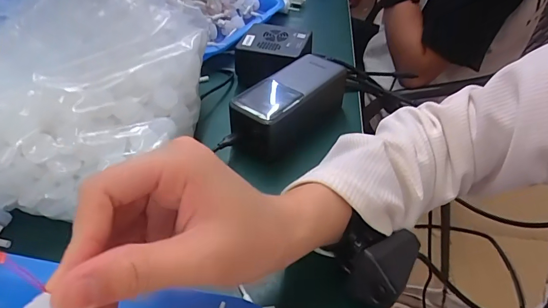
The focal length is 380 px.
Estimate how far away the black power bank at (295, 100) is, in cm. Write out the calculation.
Edges: (236, 138), (347, 72)
Actual span: about 13.0 cm
Span in the image = sqrt((347 - 236)^2 + (138 - 72)^2) = 129 px
Distance from the camera = focal length * actual span / span in the image = 380 * 13.0 / 129 = 38.3 cm
